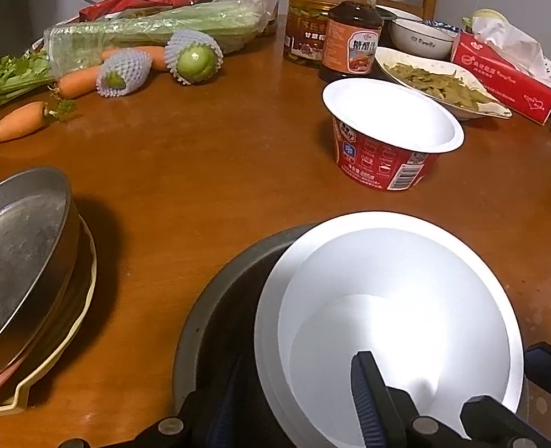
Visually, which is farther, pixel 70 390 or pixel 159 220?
pixel 159 220

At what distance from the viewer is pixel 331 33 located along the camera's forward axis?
33.3cm

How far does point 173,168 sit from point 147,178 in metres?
0.022

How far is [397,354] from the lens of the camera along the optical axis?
13.9 cm

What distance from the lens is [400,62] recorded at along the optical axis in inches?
16.28

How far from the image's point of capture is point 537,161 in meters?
0.325

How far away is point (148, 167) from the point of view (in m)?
0.251

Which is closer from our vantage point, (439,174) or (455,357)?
(455,357)

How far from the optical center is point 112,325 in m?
0.162

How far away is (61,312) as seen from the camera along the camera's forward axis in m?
0.127

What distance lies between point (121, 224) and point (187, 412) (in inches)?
6.28

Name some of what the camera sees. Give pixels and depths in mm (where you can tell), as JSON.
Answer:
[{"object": "steel bowl", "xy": [393, 308], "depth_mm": 149}, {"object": "tissue box", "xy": [505, 79], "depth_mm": 392}, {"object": "round wooden table", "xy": [193, 197], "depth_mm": 230}, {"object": "sauce bottle", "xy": [351, 36], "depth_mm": 321}, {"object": "red instant-noodle cup", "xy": [387, 135]}, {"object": "white bowl", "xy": [422, 36], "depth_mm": 440}]

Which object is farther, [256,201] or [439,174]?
[439,174]

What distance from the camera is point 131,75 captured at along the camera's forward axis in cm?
31.9

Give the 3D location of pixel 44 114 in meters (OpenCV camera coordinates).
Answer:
(-0.244, -0.125, 0.287)

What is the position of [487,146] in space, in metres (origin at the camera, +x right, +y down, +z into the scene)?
(0.233, -0.095, 0.322)

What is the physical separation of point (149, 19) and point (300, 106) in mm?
220

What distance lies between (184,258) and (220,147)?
11.4cm
